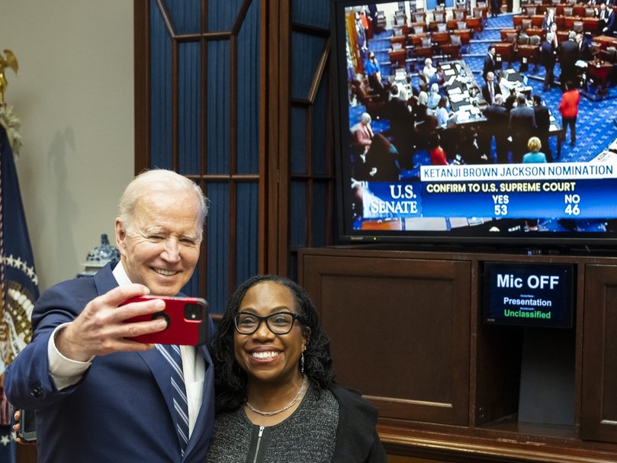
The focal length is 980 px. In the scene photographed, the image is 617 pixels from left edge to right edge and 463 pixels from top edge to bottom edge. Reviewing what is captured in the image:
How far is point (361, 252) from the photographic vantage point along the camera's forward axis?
2.97 metres

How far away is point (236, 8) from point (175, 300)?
6.43 ft

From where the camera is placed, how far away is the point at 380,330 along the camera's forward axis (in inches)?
116

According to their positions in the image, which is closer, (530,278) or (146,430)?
(146,430)

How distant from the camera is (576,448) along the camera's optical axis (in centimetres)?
265

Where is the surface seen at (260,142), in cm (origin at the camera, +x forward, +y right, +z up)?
(312, -15, 28)

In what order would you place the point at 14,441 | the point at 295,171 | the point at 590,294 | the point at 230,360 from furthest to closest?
the point at 14,441, the point at 295,171, the point at 590,294, the point at 230,360

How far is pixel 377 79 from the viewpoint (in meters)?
3.01

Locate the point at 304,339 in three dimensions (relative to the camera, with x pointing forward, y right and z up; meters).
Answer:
(2.10, -0.01, -0.23)

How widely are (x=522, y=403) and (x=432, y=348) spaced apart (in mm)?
344

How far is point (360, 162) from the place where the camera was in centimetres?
307

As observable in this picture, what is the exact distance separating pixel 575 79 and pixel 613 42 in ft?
0.47

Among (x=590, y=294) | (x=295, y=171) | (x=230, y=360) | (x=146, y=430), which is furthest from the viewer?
(x=295, y=171)

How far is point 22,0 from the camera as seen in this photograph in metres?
4.31

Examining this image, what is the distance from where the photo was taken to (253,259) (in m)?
3.23

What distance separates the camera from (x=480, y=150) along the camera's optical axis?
288cm

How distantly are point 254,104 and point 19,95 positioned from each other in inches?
61.5

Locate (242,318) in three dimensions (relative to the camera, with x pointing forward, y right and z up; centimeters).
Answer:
(204, -14, -18)

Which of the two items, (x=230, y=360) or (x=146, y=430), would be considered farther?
(x=230, y=360)

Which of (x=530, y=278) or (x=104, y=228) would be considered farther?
(x=104, y=228)

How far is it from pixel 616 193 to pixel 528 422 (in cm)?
75

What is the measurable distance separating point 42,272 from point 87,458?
2.70m

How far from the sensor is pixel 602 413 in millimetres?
2646
